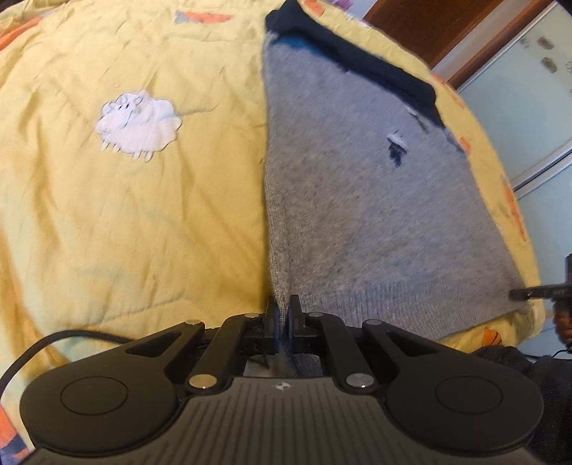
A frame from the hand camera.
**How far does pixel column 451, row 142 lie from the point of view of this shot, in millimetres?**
423 mm

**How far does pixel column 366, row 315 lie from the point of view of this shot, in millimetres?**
175 mm

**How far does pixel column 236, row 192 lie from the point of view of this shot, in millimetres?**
174 mm

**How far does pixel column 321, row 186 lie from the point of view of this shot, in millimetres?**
209 mm

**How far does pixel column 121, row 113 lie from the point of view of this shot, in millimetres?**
156 mm

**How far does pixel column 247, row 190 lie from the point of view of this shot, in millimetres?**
179 mm

